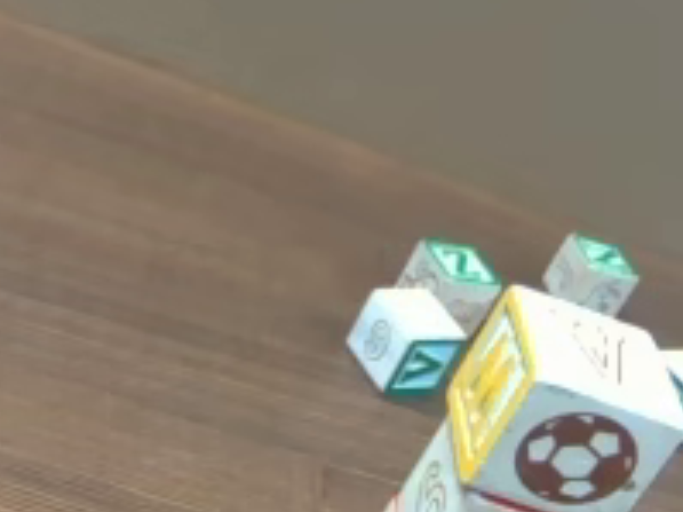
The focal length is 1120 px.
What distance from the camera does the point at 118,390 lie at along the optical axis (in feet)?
1.240

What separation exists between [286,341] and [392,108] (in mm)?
227

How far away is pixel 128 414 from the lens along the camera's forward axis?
1.214 ft

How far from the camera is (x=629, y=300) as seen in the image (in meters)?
0.612

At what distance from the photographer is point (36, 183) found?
1.515 ft

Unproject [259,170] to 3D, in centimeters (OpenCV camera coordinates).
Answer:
(-4.3, -4.4, 56.0)

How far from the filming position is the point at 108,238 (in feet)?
1.477

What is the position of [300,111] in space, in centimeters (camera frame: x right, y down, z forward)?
(-2.5, -8.2, 63.2)

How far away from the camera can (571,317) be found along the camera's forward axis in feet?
0.722

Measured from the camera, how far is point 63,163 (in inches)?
19.07

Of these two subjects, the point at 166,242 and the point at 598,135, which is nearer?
the point at 166,242

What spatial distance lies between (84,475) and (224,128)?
0.277 metres

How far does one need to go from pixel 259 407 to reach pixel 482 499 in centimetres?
19.7

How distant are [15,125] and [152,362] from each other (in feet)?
0.525

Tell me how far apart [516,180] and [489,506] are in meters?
0.459

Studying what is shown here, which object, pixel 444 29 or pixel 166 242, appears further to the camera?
pixel 444 29

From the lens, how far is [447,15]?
0.604m

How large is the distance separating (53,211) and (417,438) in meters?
0.171

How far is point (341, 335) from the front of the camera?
0.465 m

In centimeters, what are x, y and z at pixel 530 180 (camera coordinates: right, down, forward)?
(10.7, -4.4, 65.9)
